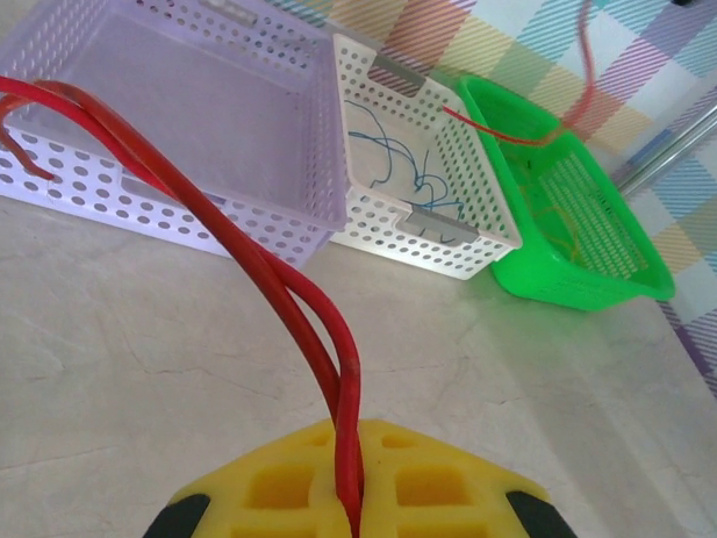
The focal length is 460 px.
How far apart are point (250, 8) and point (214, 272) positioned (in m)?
0.34

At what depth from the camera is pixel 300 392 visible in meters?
0.34

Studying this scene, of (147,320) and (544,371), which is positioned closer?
(147,320)

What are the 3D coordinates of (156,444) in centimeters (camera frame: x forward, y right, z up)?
(27.6, -12.4, -10.8)

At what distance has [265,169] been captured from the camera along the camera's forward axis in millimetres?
474

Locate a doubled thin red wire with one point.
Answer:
[284,291]

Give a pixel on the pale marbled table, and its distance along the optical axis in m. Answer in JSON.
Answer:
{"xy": [162, 386], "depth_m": 0.297}

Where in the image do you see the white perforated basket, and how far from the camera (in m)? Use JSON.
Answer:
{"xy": [475, 242], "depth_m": 0.466}

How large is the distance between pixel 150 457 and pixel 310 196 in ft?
0.86

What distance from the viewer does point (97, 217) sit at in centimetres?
33.7

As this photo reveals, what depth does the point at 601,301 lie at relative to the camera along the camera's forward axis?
0.58 meters

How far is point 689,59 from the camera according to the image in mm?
737

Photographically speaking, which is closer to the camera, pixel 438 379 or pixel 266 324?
pixel 266 324

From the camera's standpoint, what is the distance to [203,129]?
0.46m

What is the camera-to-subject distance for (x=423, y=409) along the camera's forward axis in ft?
1.29

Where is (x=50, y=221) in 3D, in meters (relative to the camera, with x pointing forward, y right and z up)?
(0.326, -0.224, 0.035)

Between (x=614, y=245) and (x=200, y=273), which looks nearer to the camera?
(x=200, y=273)

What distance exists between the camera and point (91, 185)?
0.31 metres

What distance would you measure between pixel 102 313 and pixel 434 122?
521 millimetres

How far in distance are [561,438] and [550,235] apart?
344mm
